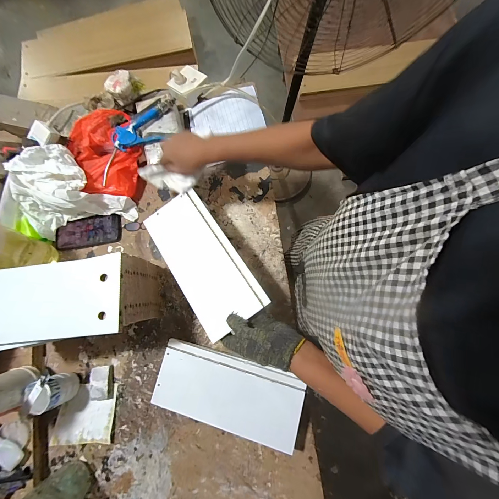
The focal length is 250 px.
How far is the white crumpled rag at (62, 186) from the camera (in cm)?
63.0
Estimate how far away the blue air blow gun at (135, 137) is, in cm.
64.6
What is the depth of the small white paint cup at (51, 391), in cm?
54.6
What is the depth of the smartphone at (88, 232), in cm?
66.1
